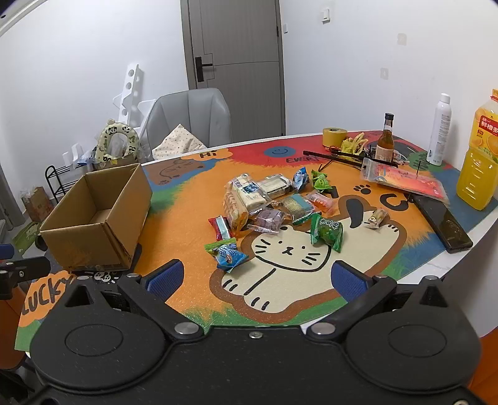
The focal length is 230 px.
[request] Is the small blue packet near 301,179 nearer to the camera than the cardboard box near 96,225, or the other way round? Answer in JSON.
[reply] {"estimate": "cardboard box"}
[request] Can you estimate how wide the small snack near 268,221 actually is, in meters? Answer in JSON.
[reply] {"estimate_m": 0.042}
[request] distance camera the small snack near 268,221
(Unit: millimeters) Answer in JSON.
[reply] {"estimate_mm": 379}
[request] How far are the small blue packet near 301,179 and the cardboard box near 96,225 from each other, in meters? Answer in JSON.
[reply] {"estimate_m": 0.395}
